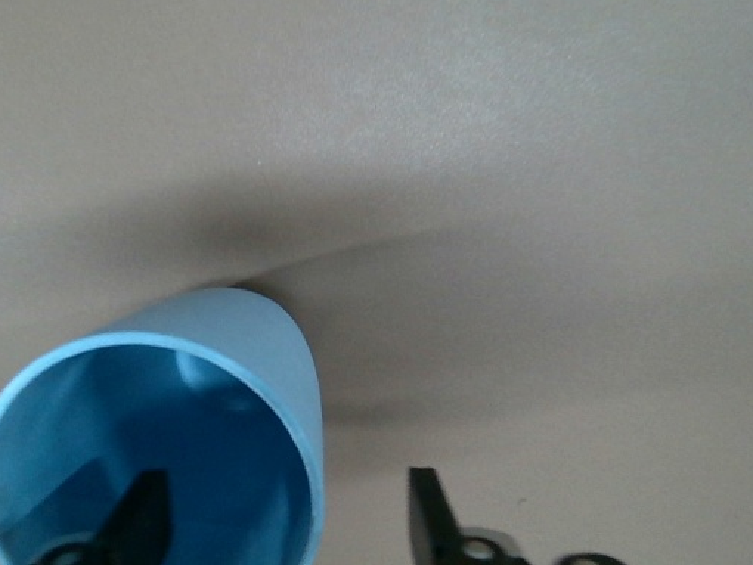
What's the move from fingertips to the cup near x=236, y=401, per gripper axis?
2.4 centimeters to the left, 0.5 centimeters up, 6.7 centimeters forward.
